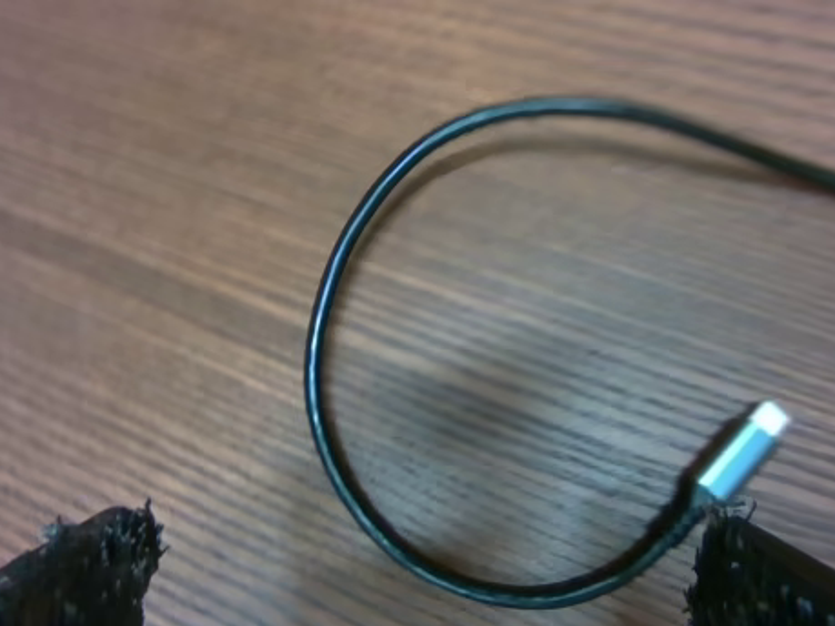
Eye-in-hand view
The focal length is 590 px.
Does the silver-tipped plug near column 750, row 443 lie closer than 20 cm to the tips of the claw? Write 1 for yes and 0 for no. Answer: 1
